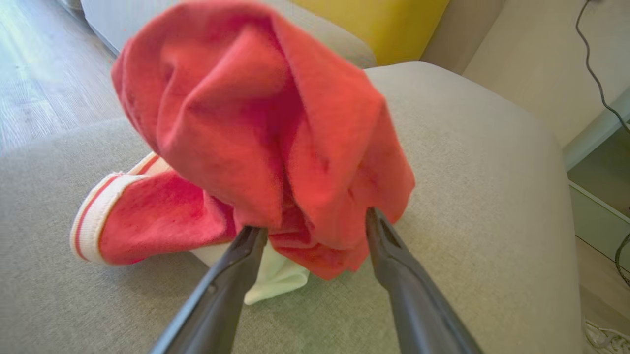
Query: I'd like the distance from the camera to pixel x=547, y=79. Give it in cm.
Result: I'd say 87.8 centimetres.
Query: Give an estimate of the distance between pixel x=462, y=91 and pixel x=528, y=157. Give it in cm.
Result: I'd say 20.9 centimetres.
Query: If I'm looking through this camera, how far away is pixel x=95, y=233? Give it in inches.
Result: 4.4 inches or so.
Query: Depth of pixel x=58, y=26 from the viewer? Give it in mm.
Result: The depth is 1093 millimetres.
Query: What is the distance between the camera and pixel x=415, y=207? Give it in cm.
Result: 21.5 centimetres.
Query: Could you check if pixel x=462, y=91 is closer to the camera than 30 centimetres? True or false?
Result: False.
